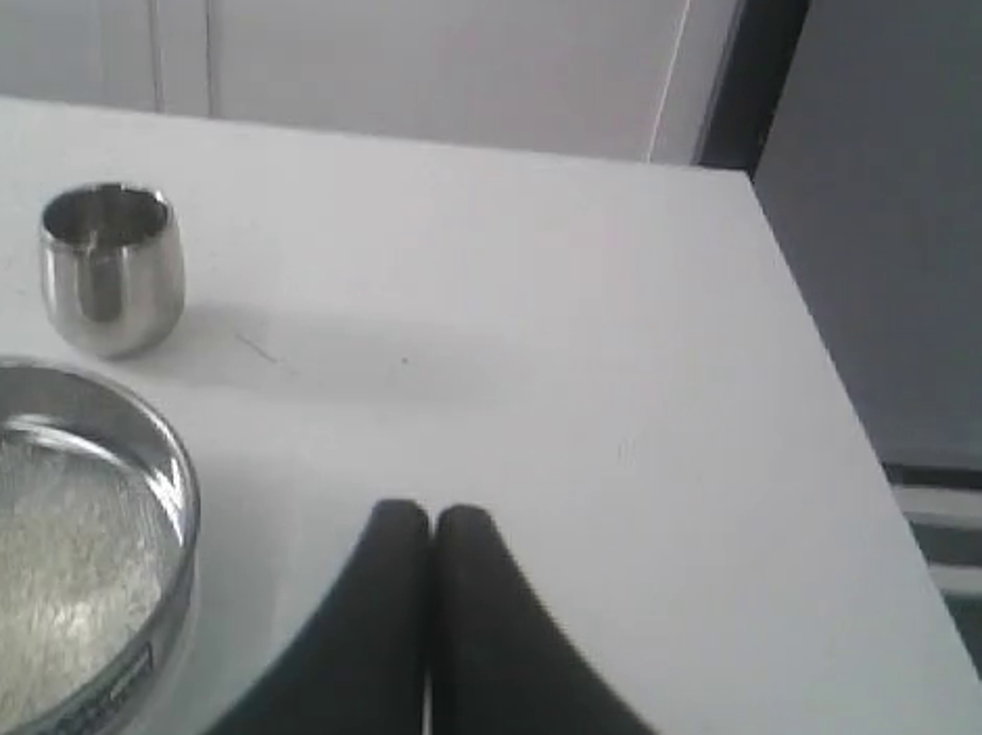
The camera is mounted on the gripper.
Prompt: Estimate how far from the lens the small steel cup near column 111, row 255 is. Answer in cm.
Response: 54.7 centimeters.

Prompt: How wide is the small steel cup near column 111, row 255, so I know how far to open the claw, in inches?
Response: 2.9 inches.

